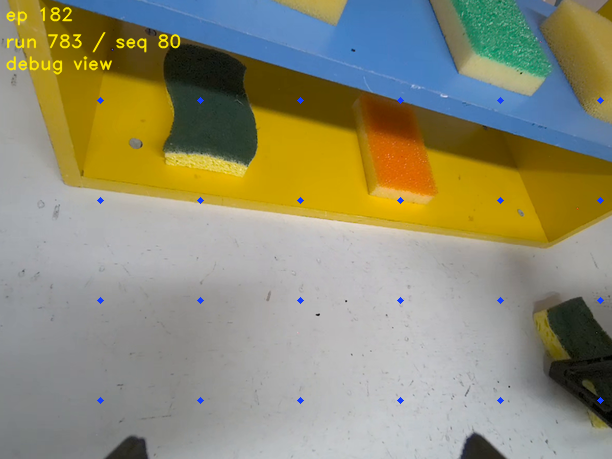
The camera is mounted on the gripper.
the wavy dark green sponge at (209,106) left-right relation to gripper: left
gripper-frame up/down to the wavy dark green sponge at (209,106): up: 6 centimeters
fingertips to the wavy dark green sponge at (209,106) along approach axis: 24 centimeters
